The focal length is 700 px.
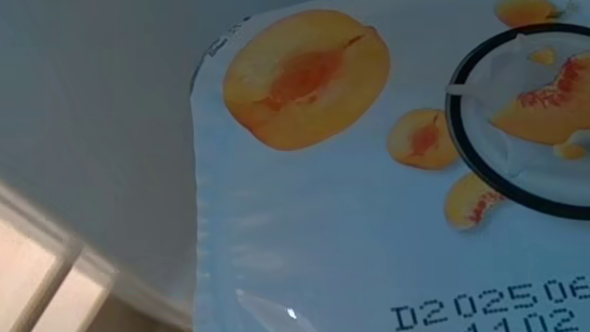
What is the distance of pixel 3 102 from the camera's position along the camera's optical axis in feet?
0.38

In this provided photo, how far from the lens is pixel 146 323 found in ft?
0.70

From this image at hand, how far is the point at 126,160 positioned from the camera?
138mm

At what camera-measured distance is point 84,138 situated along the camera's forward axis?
0.13 meters

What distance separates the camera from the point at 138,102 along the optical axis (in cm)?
13.5

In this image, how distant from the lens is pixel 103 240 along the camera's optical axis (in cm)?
14.2

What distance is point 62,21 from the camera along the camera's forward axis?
4.62 inches

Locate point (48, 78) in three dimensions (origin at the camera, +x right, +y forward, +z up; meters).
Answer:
(-0.038, 0.119, 0.014)

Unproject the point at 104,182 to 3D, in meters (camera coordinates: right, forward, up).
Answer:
(-0.035, 0.136, -0.003)

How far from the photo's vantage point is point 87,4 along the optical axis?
4.71 inches

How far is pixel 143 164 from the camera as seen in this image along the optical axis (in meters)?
0.14

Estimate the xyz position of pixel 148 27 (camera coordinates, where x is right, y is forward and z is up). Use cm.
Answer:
(-2.5, 13.1, 2.4)
